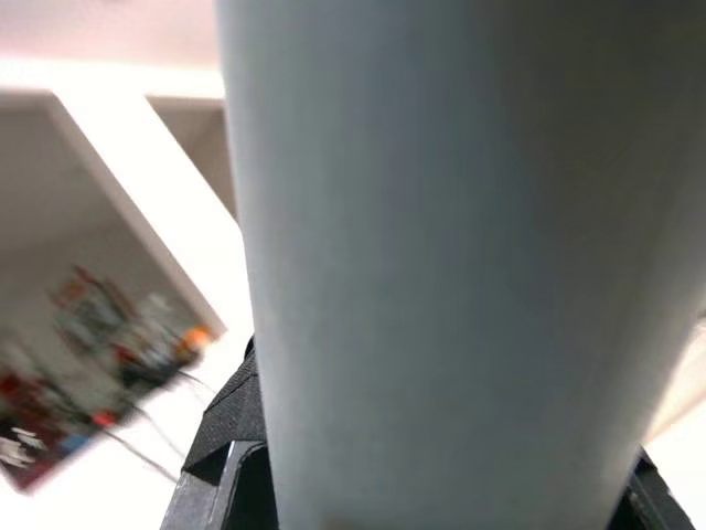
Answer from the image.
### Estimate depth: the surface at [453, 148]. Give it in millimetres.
47

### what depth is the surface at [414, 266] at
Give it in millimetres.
51

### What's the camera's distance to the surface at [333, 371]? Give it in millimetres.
56

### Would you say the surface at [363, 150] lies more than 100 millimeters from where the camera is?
No.

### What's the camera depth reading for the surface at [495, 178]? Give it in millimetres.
47

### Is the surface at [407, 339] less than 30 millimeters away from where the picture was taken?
No.

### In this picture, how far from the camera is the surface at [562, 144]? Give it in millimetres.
46

